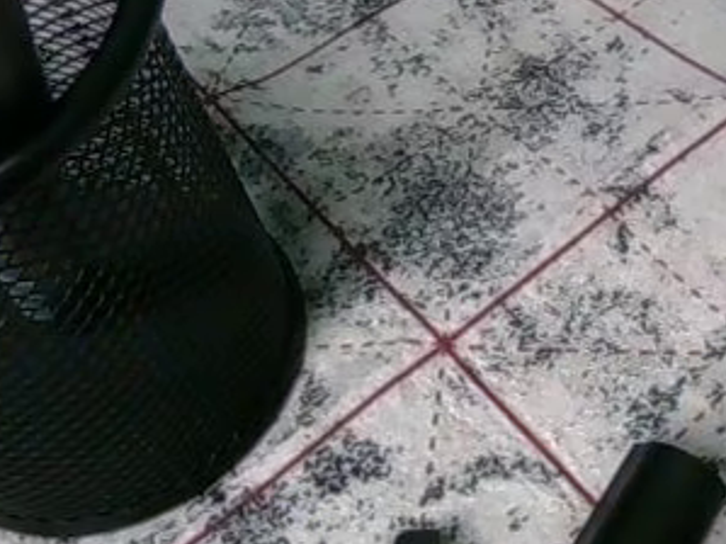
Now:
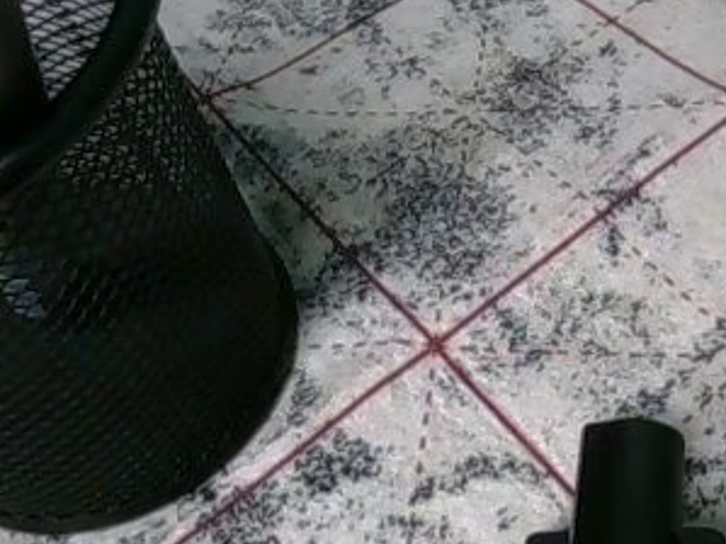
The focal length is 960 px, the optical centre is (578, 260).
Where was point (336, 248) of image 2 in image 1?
[343, 248]
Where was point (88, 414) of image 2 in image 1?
[96, 416]
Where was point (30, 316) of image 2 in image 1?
[37, 319]
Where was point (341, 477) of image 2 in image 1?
[350, 478]
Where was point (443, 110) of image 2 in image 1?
[449, 107]
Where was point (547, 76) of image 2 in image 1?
[554, 73]
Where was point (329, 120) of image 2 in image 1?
[335, 118]
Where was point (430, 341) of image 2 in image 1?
[439, 340]
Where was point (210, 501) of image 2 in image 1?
[219, 503]
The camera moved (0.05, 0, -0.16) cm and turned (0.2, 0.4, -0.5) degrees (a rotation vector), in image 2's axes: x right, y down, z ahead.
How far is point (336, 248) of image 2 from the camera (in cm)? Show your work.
Same point in image 1: (343, 248)
Lens distortion: small
Corrected for the turn = (343, 248) rotated by (-0.2, -0.4, 0.5) degrees = (336, 249)
Parallax in y = 249 − 248 = 1 px, too small to triangulate
Depth ≈ 22.9 cm
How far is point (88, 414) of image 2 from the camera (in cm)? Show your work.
Same point in image 1: (96, 416)
Lens distortion: small
Corrected for the turn = (96, 416) rotated by (-0.2, -0.4, 0.5) degrees = (86, 416)
Parallax in x = 86 − 88 = -2 px, too small to triangulate
Depth ≈ 16.6 cm
